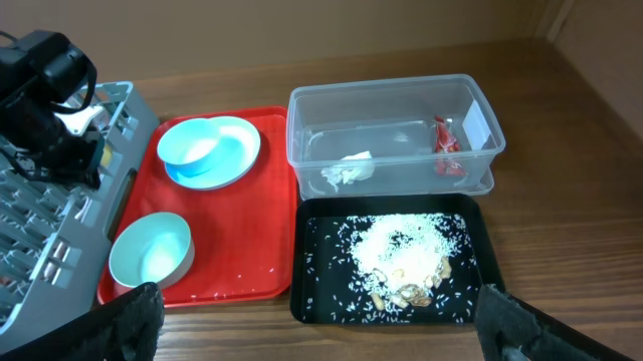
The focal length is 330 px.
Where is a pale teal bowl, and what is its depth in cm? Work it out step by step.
Location: (153, 250)
Edge pixels: (111, 250), (194, 250)
Span in the image = 194 − 111 = 83 px
Physical span ≈ 11.8 cm
Distance = focal length × physical span ÷ span in the image = 330 × 11.8 ÷ 83 = 46.9 cm
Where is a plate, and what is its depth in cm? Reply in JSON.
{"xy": [239, 143], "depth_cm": 62.3}
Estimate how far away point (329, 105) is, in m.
0.590
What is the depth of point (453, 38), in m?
0.776
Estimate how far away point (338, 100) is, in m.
0.583
